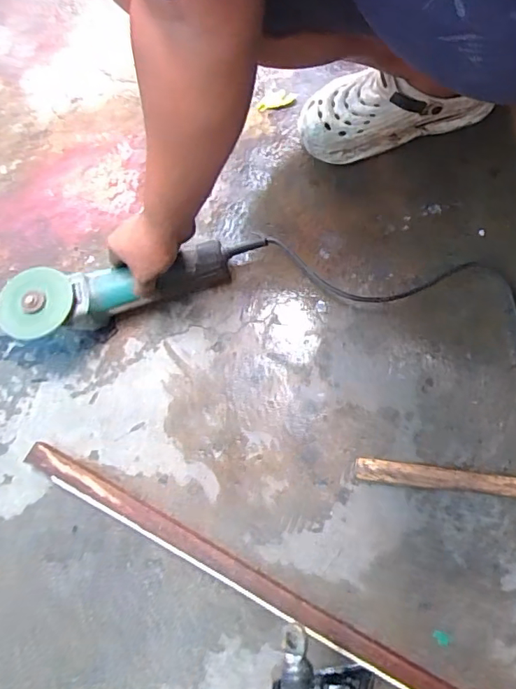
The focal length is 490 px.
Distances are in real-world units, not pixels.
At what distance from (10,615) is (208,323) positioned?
0.40 metres

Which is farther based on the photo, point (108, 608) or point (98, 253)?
point (98, 253)

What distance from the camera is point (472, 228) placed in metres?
0.65

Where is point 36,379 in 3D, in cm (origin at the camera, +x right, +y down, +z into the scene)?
(-28.4, 3.7, 73.6)

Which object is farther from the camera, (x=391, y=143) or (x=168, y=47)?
(x=391, y=143)

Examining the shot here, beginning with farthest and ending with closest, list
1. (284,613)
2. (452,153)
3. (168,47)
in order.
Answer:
1. (452,153)
2. (284,613)
3. (168,47)

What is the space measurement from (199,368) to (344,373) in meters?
0.20

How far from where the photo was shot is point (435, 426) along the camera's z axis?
2.040 ft

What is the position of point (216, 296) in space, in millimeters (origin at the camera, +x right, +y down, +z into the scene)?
(-52, -72, 709)

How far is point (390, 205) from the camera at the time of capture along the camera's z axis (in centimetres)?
68.3

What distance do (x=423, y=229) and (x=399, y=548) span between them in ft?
1.36

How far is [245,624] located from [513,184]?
2.190ft

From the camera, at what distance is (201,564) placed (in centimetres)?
63.7

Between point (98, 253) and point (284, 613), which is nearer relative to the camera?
point (284, 613)

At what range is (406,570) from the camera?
0.60 metres

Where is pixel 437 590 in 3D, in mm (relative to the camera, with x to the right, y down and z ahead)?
(214, 282, 592)

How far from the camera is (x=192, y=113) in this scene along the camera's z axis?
0.44 metres

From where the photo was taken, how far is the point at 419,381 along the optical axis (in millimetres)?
635

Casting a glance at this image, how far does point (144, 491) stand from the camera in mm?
677

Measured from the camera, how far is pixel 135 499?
671mm

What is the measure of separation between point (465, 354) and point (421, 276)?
0.12 metres

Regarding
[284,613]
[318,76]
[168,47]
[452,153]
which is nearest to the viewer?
[168,47]

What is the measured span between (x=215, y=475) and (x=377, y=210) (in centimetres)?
41.8
